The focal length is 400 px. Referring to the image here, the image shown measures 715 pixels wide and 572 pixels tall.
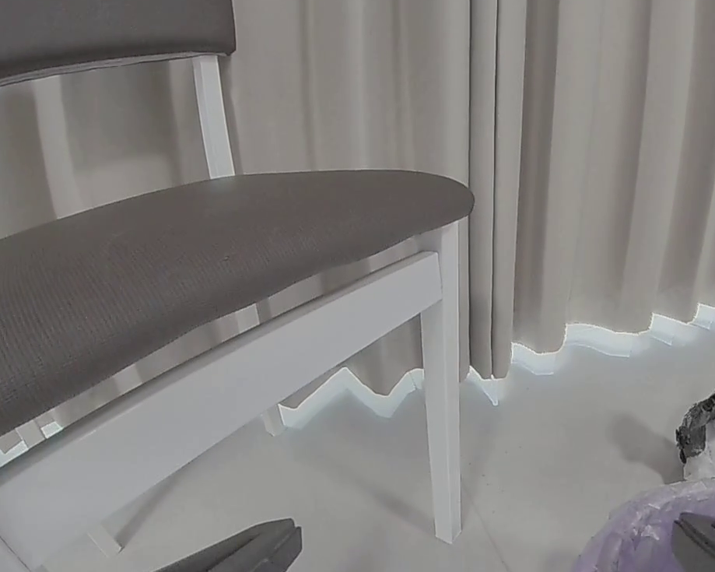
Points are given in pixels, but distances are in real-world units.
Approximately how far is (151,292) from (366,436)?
0.596 m

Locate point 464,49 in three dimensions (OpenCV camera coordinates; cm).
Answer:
(14.0, -35.3, 53.7)

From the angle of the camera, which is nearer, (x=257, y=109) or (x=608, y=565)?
(x=608, y=565)

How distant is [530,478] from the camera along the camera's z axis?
524 mm

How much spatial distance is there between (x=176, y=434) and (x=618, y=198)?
0.873m

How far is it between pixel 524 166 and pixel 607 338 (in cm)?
47.6

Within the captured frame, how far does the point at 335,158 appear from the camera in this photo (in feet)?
2.070

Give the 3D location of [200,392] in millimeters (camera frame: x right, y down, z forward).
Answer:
(-74, 47, 182)

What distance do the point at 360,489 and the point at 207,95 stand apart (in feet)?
1.928

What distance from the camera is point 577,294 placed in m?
0.829

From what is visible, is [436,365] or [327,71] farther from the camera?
[327,71]

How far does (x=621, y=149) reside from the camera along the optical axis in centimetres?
69.3

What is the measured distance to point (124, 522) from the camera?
0.554 metres

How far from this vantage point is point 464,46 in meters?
0.535

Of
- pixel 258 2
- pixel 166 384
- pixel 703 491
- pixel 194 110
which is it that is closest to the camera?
pixel 166 384

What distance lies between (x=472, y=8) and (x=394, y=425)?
2.281 feet

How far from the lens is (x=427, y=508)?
51.7 cm

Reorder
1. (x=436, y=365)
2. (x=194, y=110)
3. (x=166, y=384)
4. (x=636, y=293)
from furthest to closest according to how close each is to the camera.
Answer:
1. (x=636, y=293)
2. (x=194, y=110)
3. (x=436, y=365)
4. (x=166, y=384)

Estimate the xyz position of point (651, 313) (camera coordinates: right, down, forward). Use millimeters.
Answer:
(680, 54, 771)

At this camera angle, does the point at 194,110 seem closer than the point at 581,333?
Yes

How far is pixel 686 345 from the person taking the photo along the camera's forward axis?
76.0 centimetres

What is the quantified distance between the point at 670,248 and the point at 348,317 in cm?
89.7

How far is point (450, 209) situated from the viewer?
0.899 ft
